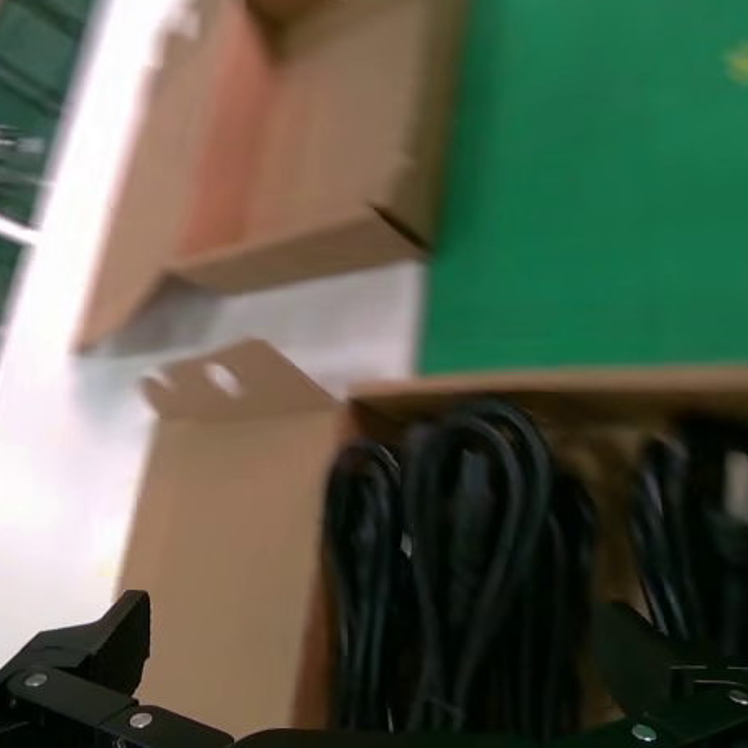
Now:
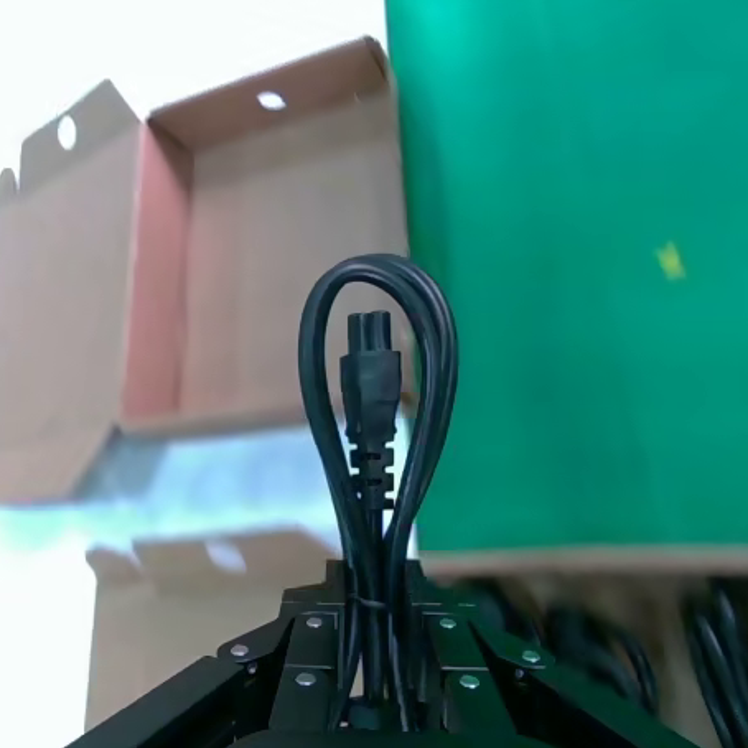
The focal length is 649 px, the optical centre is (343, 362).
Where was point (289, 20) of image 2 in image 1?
out of view
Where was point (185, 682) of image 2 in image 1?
on the gripper
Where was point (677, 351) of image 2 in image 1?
[724, 170]
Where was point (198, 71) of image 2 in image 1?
out of view
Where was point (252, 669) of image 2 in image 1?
on the gripper
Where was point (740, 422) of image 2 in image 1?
out of view
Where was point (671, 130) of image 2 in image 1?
out of view
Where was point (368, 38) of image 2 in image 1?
out of view
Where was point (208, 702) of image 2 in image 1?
on the gripper
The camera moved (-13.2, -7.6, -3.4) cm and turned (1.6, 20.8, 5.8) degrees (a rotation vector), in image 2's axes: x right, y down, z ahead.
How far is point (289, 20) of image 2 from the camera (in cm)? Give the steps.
In image 1: out of view, so can't triangulate
Estimated depth: about 48.1 cm
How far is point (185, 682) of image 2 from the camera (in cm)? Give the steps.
In image 1: it moves with the camera, so can't triangulate
Estimated depth: about 10.2 cm
